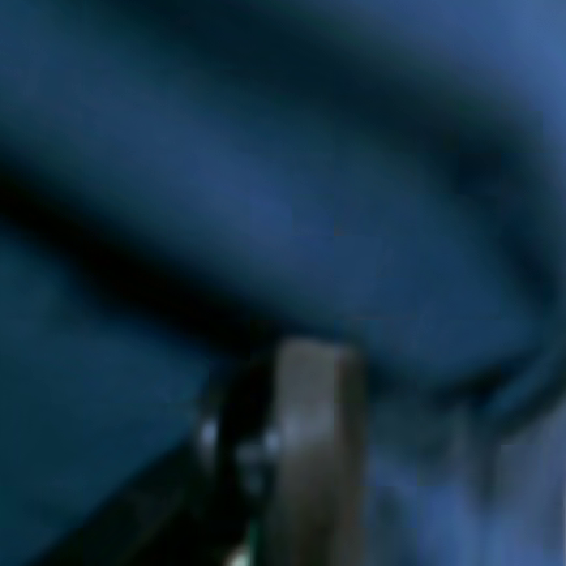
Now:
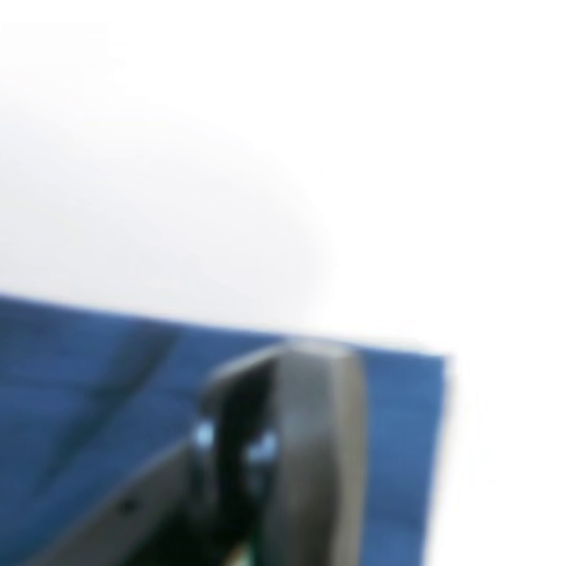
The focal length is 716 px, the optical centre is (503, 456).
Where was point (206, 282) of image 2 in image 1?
out of view
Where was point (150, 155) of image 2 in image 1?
out of view
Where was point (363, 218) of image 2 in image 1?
out of view
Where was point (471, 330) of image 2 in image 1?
out of view
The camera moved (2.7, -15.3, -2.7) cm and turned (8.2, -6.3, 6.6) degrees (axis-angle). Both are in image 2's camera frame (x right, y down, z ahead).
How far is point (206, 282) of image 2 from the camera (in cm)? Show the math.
Match in image 1: out of view, so can't triangulate
Depth ≈ 16.8 cm
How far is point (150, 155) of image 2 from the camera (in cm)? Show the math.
Match in image 1: out of view, so can't triangulate
Depth ≈ 16.4 cm
